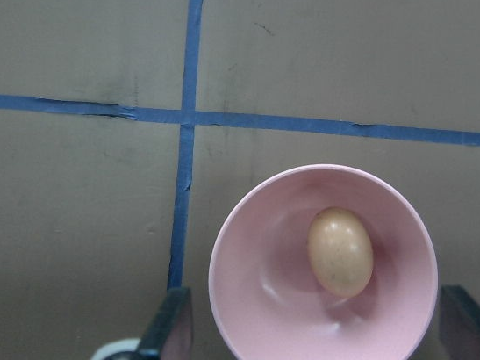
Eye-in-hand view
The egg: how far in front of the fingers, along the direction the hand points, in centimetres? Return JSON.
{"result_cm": 10.0}
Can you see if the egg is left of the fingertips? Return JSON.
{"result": false}
